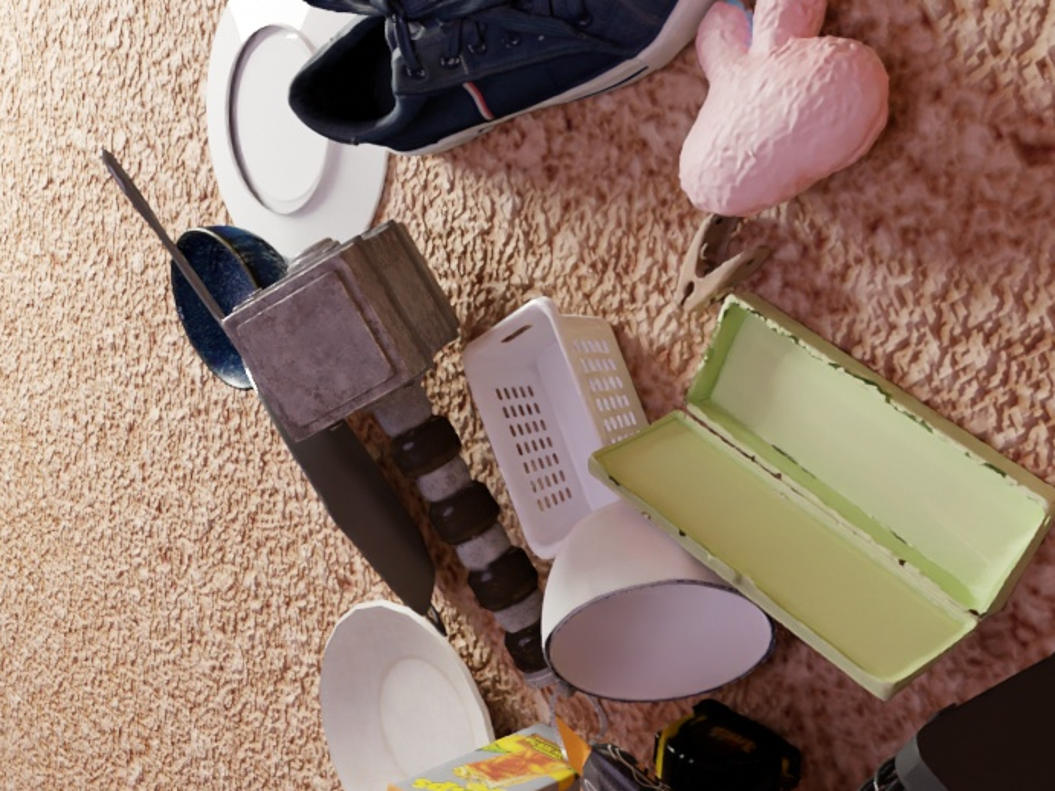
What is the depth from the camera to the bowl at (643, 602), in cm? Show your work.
Edge pixels: (571, 531), (748, 673)
Real span parallel to the image plane ≈ 11.5 cm
Span in pixels = sqrt((748 - 571)^2 + (673 - 531)^2) = 227 px
Focal length ≈ 1400 px
Depth = focal length * real span / span in pixels = 1400 * 11.5 / 227 = 70.9 cm
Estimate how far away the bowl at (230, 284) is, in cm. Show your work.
Edge pixels: (228, 225), (228, 385)
Real span parallel to the image plane ≈ 11.0 cm
Span in pixels = 385 - 225 = 160 px
Depth = focal length * real span / span in pixels = 1400 * 11.0 / 160 = 96.2 cm
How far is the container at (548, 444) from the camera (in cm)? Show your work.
Edge pixels: (526, 300), (602, 507)
Real span parallel to the image plane ≈ 12.0 cm
Span in pixels = sqrt((602 - 526)^2 + (507 - 300)^2) = 221 px
Depth = focal length * real span / span in pixels = 1400 * 12.0 / 221 = 76.0 cm
